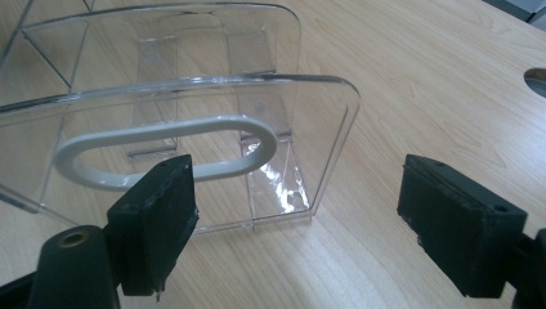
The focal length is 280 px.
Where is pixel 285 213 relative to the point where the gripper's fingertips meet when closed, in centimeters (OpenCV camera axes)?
(0.1, 3.9, 10.3)

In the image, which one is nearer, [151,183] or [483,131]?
[151,183]

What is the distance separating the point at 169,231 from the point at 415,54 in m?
0.34

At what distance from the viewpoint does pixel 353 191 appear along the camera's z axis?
22.6cm

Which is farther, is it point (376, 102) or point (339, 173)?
point (376, 102)

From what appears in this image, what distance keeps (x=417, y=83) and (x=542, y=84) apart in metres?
0.14

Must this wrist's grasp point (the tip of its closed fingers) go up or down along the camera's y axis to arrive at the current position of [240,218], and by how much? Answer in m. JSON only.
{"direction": "down", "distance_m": 0.042}

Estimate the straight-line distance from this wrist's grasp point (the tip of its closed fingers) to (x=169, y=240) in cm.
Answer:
5.6

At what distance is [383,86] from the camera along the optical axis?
0.29 meters

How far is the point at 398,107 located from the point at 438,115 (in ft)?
0.12

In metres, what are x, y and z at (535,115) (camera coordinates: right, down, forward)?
(0.255, -0.038, 0.270)

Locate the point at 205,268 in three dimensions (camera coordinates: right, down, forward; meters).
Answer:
(-0.047, 0.080, 0.194)

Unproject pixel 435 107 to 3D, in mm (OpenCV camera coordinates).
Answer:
(161, -46, 274)

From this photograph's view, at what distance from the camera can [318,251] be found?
0.660 feet

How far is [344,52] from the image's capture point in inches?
12.42

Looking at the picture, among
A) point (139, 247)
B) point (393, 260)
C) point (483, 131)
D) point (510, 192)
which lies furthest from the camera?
point (483, 131)

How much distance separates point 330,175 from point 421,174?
144mm

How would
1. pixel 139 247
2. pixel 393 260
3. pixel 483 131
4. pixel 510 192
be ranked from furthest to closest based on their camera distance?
1. pixel 483 131
2. pixel 510 192
3. pixel 393 260
4. pixel 139 247

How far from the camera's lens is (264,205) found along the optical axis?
0.22m

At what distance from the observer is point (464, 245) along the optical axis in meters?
0.07

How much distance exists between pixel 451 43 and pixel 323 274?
1.009 feet

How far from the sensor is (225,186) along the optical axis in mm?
227

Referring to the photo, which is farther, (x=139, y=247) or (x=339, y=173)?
(x=339, y=173)

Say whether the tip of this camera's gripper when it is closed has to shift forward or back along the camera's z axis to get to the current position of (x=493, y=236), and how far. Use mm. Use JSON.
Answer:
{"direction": "back", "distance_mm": 49}

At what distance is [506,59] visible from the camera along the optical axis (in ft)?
1.02

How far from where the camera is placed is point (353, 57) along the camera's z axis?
1.022 feet

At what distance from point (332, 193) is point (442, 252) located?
0.486 feet
